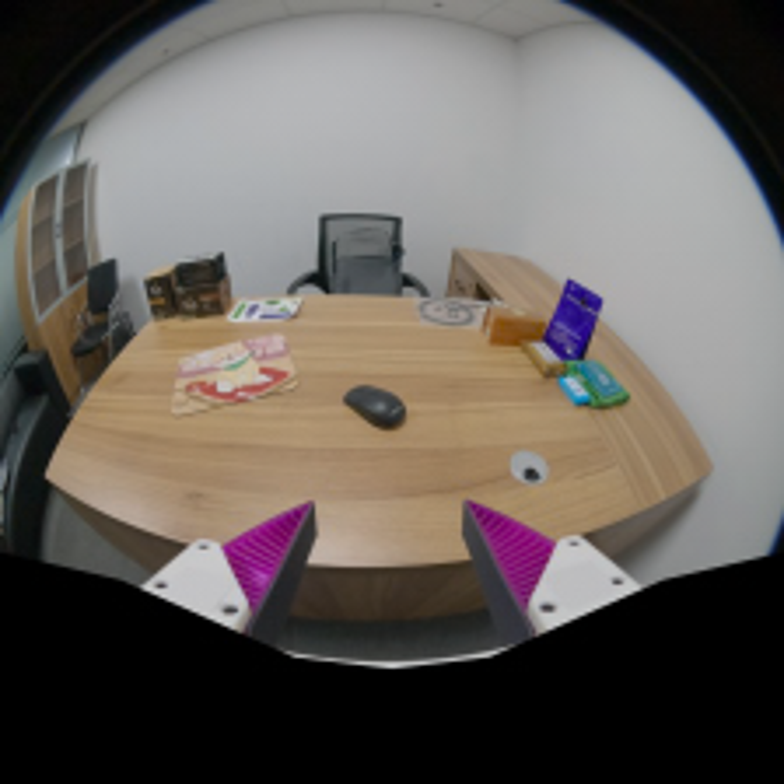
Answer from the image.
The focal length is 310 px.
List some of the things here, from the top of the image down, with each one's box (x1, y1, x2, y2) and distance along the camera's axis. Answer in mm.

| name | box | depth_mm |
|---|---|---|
| black office chair | [287, 214, 430, 298] | 1331 |
| brown cardboard box | [144, 266, 178, 318] | 675 |
| brown cardboard box | [175, 276, 231, 318] | 700 |
| purple package | [542, 280, 602, 360] | 658 |
| white booklet | [228, 298, 301, 322] | 790 |
| tan small box | [483, 304, 546, 346] | 689 |
| cartoon placemat | [172, 332, 298, 416] | 565 |
| tan small box | [522, 340, 567, 378] | 624 |
| green snack package | [567, 360, 630, 406] | 567 |
| blue small packet | [556, 374, 592, 406] | 592 |
| black computer mouse | [343, 385, 406, 430] | 474 |

